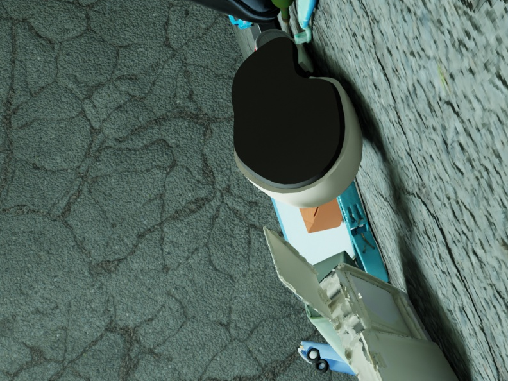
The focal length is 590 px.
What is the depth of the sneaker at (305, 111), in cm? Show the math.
Edge pixels: (290, 38), (291, 205)
Real size across the view ≈ 16.2 cm
Size in the image = √((291 − 290)² + (205 − 38)²) = 167 px
Depth = focal length × real size / size in the image = 590 × 16.2 / 167 = 57.2 cm
